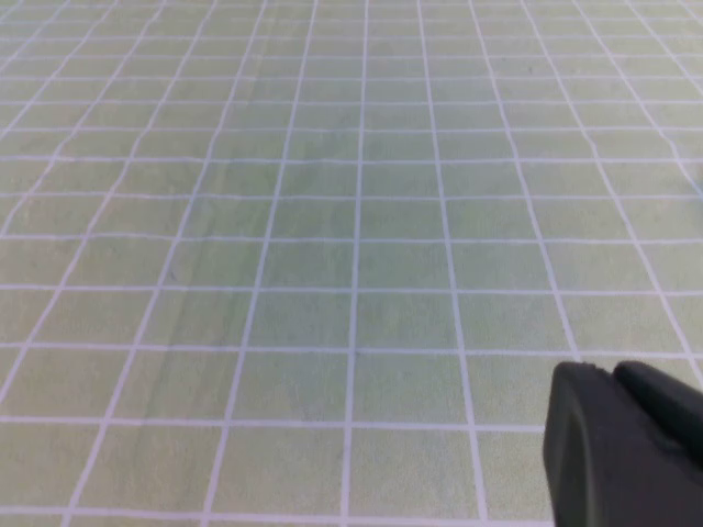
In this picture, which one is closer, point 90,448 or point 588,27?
point 90,448

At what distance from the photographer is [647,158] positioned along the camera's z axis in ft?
1.41

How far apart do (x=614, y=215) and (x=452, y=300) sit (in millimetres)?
121

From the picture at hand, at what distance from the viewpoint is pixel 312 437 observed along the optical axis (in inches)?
11.11

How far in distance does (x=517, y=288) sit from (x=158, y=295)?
187 mm

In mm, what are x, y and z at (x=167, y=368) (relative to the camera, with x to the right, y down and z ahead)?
(-84, 45, 312)

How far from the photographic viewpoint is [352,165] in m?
0.43

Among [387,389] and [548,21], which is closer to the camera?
[387,389]

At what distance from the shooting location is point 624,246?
1.197 ft

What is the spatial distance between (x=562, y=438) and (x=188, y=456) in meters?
0.22

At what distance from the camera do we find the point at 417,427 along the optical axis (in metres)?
0.28

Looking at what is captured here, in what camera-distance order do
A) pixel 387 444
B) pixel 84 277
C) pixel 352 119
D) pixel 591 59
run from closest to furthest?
pixel 387 444 < pixel 84 277 < pixel 352 119 < pixel 591 59

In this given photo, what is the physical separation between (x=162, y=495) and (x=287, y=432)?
55 mm

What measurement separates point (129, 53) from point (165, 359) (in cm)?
36.3

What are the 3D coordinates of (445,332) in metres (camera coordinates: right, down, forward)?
(0.048, 0.029, 0.324)

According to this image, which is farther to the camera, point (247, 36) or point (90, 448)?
point (247, 36)

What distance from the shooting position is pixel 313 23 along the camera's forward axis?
2.031 ft

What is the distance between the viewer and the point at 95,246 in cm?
37.8

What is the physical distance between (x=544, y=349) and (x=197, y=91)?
34.3 centimetres

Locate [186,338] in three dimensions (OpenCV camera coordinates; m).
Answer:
(-0.079, 0.032, 0.325)

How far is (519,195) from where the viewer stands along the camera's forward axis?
0.40 metres

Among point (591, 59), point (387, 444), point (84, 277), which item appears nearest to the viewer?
point (387, 444)

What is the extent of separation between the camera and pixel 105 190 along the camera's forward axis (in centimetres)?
42.0
